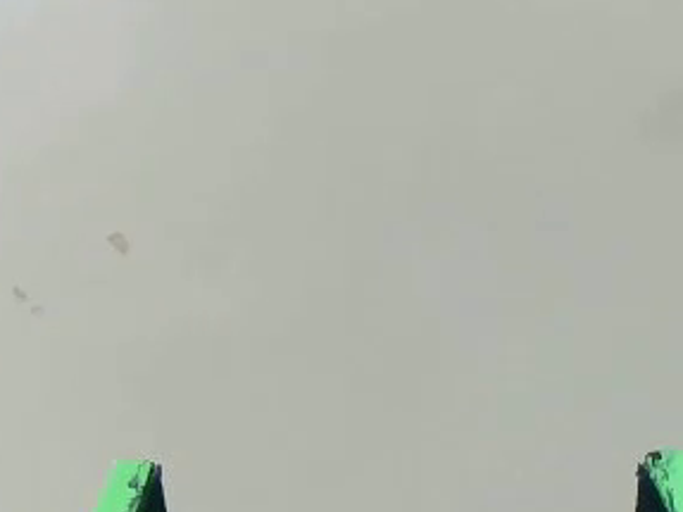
(1) Distance between pixel (x=258, y=289) and pixel (x=391, y=456) please
[meters] No need to be exact. Number only.
Solution: 0.10
(2) What's the depth to pixel (x=391, y=220), in meters? No need to be exact. Number only.
Solution: 0.42
(3) Please report the distance between the lens and pixel (x=258, y=289). [meters] No need to be exact. Number only.
Solution: 0.42
